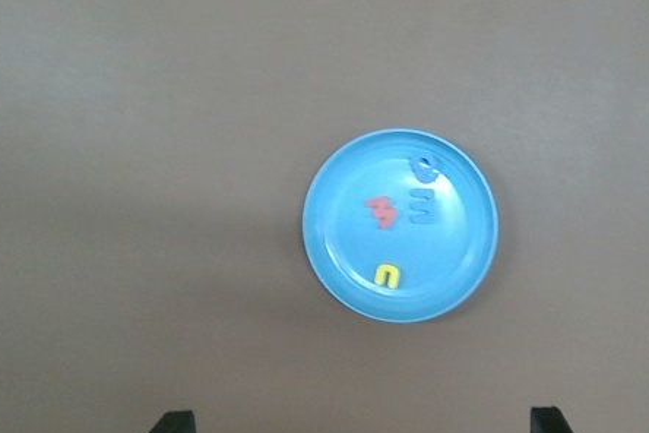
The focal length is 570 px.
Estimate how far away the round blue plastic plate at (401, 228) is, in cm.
57.9
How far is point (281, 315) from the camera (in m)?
0.614
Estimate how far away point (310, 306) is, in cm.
61.1
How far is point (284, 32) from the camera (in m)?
0.591
